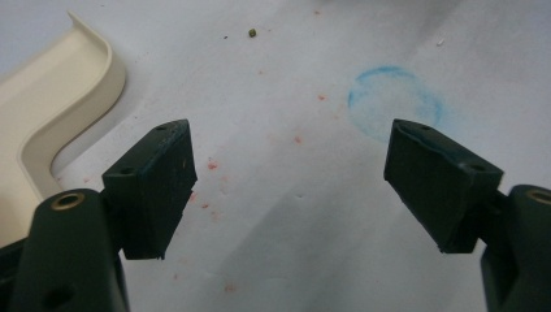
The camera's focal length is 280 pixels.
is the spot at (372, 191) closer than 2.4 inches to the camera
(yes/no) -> No
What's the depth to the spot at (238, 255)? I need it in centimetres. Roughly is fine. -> ~12 centimetres
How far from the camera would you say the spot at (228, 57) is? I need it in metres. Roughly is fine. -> ~0.18 metres
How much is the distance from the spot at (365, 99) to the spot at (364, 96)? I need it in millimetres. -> ~2 millimetres
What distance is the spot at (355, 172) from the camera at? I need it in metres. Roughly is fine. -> ~0.13 metres
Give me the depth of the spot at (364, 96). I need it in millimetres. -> ~149 millimetres
